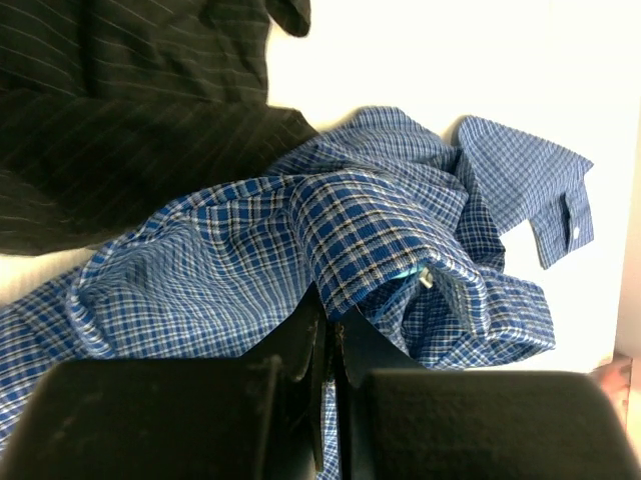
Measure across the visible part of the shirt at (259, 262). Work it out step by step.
Physical size ~ 34.2 cm
Endpoints: (21, 299), (496, 227)
Size in the image = sqrt((496 - 21)**2 + (299 - 227)**2) = 480 px
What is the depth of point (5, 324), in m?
0.23
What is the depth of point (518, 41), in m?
0.43
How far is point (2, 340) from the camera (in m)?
0.23
